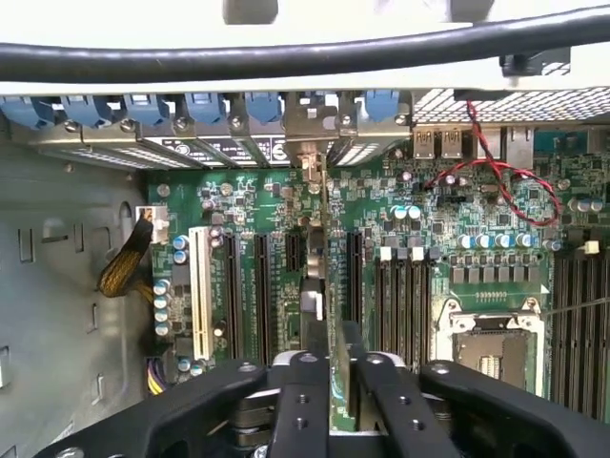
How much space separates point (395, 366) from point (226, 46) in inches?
3.85

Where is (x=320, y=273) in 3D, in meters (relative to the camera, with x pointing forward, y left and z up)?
(0.192, -0.008, -0.020)

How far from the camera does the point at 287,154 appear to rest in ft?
0.616

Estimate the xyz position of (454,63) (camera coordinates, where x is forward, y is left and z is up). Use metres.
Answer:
(0.097, -0.039, 0.044)

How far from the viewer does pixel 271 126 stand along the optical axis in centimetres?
13.9

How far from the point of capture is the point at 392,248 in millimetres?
243

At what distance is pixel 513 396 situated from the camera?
87 mm

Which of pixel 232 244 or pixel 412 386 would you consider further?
pixel 232 244

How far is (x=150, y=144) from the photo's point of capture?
0.502ft

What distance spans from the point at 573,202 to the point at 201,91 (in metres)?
0.262

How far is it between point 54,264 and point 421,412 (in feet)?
0.532

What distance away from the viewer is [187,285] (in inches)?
9.94

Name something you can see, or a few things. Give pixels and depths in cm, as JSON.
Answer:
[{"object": "green motherboard", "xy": [449, 218], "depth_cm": 25.3}]

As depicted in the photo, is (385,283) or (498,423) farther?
(385,283)

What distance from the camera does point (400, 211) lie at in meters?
0.244

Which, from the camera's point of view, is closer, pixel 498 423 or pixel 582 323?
pixel 498 423

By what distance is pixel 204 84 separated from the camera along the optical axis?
3.80 inches

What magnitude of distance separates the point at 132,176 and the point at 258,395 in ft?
0.617
